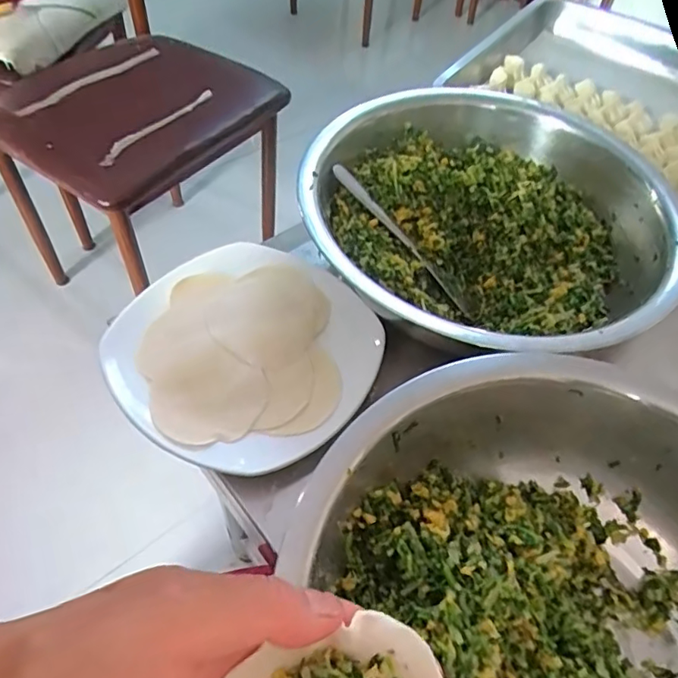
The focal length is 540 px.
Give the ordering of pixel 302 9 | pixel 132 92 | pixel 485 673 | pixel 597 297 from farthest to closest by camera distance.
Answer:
1. pixel 302 9
2. pixel 132 92
3. pixel 597 297
4. pixel 485 673

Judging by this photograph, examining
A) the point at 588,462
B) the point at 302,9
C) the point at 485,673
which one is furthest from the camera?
the point at 302,9

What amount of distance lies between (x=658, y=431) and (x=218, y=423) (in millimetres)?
266

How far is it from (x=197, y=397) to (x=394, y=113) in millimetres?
299

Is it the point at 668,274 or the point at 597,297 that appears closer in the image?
the point at 668,274

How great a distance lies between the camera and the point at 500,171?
466mm

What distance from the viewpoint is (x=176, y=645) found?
0.151 meters

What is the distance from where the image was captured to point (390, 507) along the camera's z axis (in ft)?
0.982

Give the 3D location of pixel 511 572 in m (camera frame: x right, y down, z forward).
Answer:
(0.085, 0.115, 0.269)

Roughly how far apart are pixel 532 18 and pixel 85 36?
2.574 feet

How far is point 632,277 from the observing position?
0.417 m

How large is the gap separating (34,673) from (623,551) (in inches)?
12.72

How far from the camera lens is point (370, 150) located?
47.3 cm

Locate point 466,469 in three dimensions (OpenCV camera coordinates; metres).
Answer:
(0.081, 0.083, 0.346)

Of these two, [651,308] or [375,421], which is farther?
[651,308]

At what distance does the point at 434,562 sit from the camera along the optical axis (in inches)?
10.89

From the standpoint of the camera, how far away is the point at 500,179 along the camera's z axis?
458 millimetres

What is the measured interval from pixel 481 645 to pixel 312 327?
0.229m

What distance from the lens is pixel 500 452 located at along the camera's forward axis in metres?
0.345

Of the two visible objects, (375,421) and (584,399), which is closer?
(375,421)

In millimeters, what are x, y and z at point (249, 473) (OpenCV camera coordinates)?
(-55, 83, 331)

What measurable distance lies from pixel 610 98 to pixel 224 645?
685 mm

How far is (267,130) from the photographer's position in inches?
40.24
